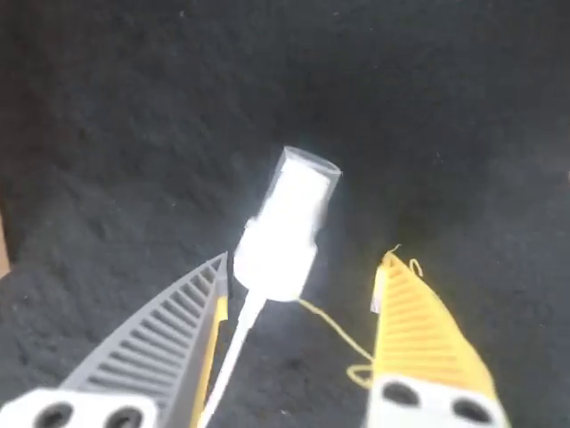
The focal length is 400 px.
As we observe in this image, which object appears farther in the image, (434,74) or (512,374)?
(512,374)

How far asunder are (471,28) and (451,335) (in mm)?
93

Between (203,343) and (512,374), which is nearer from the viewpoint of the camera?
(203,343)

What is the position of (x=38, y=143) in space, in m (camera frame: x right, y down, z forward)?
(-0.089, -0.025, 0.154)

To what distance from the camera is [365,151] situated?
0.460ft

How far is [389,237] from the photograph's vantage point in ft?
0.49

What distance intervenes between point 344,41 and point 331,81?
0.042ft

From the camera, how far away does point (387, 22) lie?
0.13m

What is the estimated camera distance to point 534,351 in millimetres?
155

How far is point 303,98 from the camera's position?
0.14 metres

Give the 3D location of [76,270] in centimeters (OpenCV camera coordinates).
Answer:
(-8.2, 2.5, 16.8)

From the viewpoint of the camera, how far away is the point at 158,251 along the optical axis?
0.16 meters

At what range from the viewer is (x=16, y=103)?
0.15m

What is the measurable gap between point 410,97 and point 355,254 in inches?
2.29

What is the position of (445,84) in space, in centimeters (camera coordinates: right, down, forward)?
(5.6, -4.1, 13.2)

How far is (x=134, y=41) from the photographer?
0.14 meters

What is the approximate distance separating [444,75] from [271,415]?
0.15 m

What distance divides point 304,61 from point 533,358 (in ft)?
0.46

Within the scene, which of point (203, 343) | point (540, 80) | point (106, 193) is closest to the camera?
point (203, 343)

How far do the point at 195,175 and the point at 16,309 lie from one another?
0.343ft

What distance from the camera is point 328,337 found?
0.530ft

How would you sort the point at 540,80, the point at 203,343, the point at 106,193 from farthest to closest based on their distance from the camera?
the point at 106,193 → the point at 540,80 → the point at 203,343

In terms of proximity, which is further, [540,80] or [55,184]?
[55,184]
